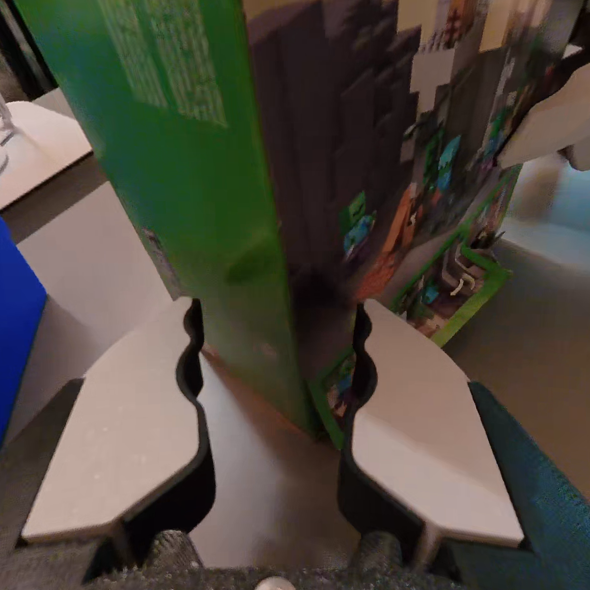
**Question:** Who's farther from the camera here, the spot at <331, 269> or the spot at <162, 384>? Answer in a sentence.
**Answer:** From the camera's viewpoint, the farther of the spot at <331, 269> and the spot at <162, 384> is the spot at <331, 269>.

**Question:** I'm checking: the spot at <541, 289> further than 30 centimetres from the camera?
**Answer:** No.

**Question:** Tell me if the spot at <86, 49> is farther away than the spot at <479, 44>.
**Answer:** No.

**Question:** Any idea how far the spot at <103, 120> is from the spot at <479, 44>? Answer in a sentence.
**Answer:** The 3D distance between the spot at <103, 120> and the spot at <479, 44> comes to 11.6 centimetres.

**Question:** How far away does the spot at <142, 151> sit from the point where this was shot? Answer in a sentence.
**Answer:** The spot at <142, 151> has a depth from the camera of 11.6 centimetres.

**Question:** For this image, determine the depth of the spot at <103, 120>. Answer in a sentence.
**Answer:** Relative to the camera, the spot at <103, 120> sits at a depth of 12.3 centimetres.

